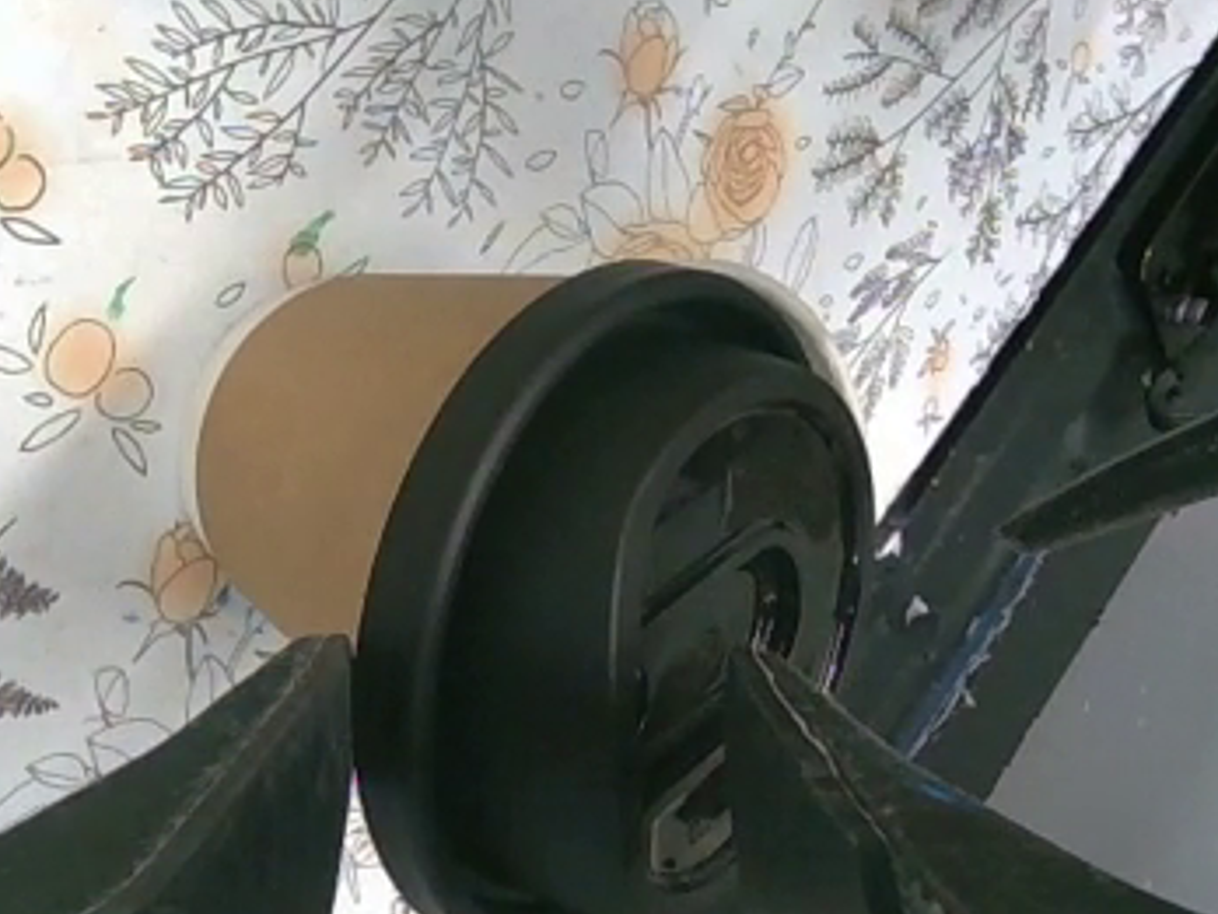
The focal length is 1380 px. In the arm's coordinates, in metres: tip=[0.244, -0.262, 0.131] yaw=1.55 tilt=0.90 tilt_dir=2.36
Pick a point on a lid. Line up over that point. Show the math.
Lid: at (635, 499)
Going straight down, the gripper lands at: (537, 675)
Error right in the image: about 0.008 m
Error up in the image: about 0.019 m
Image right, in the arm's axes = (cos(yaw), sin(yaw)) = (cos(1.55), sin(1.55)) = (0.021, 1.000)
Image up, in the arm's axes = (-sin(yaw), cos(yaw)) = (-1.000, 0.021)
Move = error right * image right + error up * image up = 0.008 * (0.021, 1.000) + 0.019 * (-1.000, 0.021) = (-0.019, 0.008) m
New position = tip + move = (0.244, -0.262) + (-0.019, 0.008) = (0.225, -0.254) m
Distance to move = sqrt((-0.019)^2 + 0.008^2) = 0.021 m
Lined up before moving (within 0.02 m)? 0.021 >= 0.02, so no
